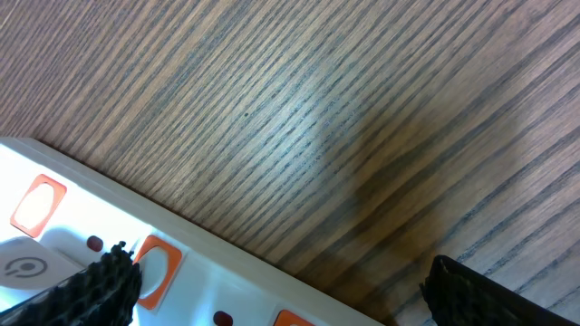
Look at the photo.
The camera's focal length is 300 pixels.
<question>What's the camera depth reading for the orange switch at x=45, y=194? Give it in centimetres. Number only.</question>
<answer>11.2</answer>
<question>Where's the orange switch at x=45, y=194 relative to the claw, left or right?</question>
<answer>left</answer>
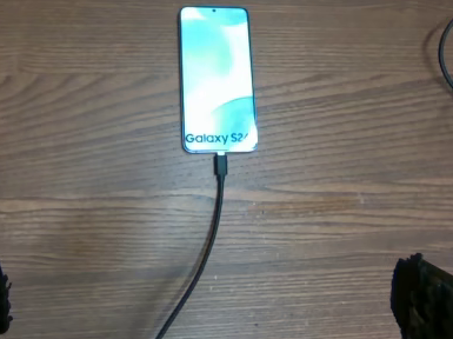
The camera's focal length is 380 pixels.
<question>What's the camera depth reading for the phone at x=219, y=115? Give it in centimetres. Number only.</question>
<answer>38.8</answer>
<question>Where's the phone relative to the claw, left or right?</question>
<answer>right</answer>
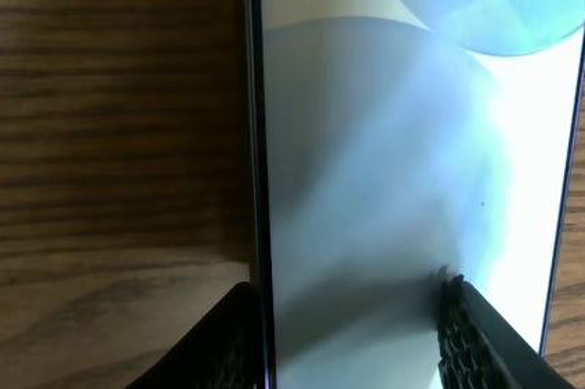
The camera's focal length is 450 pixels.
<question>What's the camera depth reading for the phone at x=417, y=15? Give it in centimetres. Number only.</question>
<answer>7.9</answer>
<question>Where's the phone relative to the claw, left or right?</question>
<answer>right</answer>
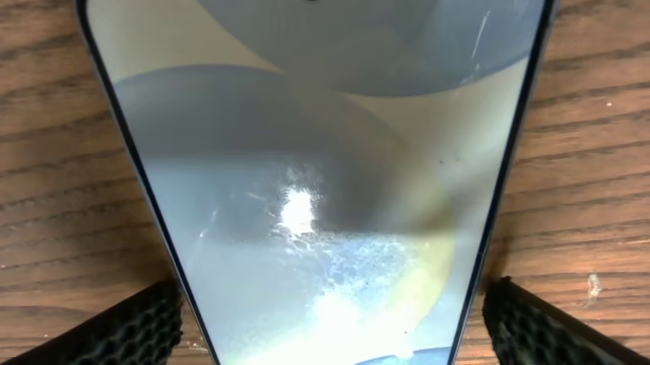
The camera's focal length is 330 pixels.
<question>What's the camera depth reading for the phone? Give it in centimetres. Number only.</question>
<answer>6.9</answer>
